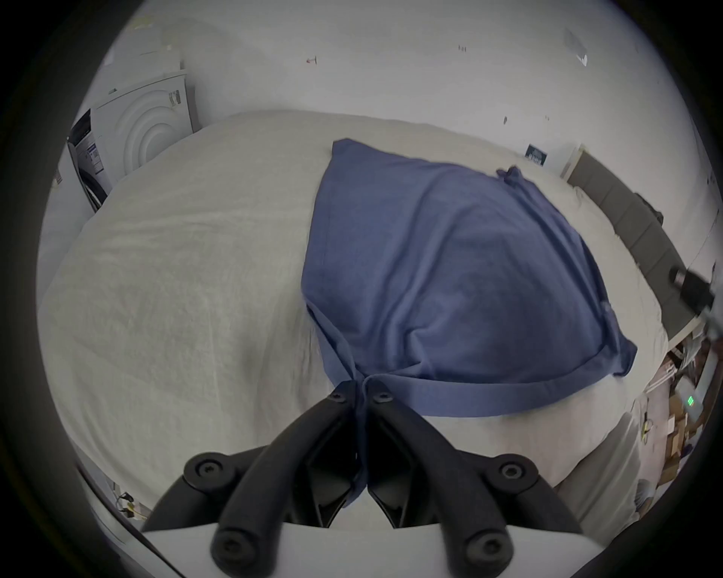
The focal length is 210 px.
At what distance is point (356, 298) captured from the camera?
18.7 cm

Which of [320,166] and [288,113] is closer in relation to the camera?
[320,166]

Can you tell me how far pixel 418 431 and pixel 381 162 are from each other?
0.39 m

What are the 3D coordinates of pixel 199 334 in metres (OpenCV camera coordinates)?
(-0.143, 0.040, 0.151)

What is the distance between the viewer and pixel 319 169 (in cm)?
31.6

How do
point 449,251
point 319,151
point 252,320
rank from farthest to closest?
point 319,151
point 449,251
point 252,320

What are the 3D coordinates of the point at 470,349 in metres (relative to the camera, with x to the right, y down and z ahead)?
(0.099, 0.054, 0.174)

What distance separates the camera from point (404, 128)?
0.63 meters

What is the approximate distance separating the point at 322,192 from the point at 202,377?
25.8cm

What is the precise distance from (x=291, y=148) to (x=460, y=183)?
0.34 meters

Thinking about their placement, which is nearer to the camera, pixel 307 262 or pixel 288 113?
pixel 307 262

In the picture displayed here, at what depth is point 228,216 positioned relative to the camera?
23.3cm

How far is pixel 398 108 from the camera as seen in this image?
0.76m

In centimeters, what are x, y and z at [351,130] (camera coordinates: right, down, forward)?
(-3.1, -45.1, 49.7)

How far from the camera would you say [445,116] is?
762 mm

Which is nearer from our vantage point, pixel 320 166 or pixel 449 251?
pixel 449 251

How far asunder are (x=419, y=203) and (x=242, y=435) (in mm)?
324

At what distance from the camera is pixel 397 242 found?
22.7 centimetres

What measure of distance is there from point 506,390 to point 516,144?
136.0 centimetres

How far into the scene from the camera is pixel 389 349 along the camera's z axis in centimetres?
16.3

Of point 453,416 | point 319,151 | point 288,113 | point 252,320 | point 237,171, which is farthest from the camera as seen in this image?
point 288,113

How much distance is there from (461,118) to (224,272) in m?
1.19

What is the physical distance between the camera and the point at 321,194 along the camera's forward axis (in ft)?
0.88
